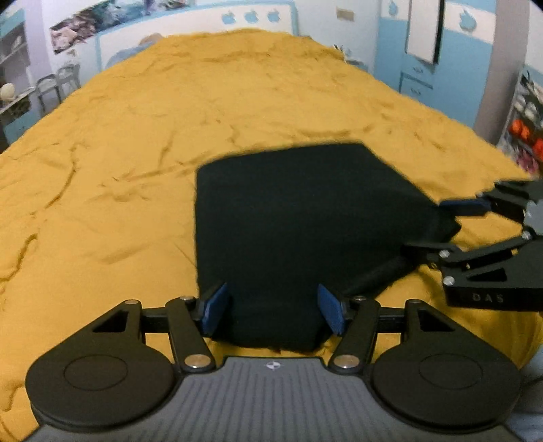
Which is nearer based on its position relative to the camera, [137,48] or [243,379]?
[243,379]

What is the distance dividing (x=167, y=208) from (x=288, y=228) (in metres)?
0.141

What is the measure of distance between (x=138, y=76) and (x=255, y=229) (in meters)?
1.263

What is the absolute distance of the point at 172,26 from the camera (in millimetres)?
1350

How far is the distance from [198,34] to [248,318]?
1.716m

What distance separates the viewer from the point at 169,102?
63.0cm

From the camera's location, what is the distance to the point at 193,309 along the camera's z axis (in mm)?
98

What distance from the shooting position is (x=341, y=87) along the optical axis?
688 millimetres

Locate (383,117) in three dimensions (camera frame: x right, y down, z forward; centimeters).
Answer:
(25.1, -23.9, 48.2)

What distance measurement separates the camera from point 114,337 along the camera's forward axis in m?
0.063

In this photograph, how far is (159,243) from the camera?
20.6 centimetres

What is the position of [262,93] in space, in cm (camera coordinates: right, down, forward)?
(-2.0, -35.3, 61.1)

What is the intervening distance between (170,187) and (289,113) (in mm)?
302

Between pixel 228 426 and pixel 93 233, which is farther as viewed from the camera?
pixel 93 233

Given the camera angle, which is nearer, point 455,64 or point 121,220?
point 121,220

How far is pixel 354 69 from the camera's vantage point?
965mm

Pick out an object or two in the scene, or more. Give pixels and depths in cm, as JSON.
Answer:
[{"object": "mustard-yellow bedspread", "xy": [135, 143], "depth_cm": 43.8}, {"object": "black pants", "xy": [305, 217], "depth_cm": 19.2}]

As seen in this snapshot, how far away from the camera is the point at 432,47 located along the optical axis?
1.101m
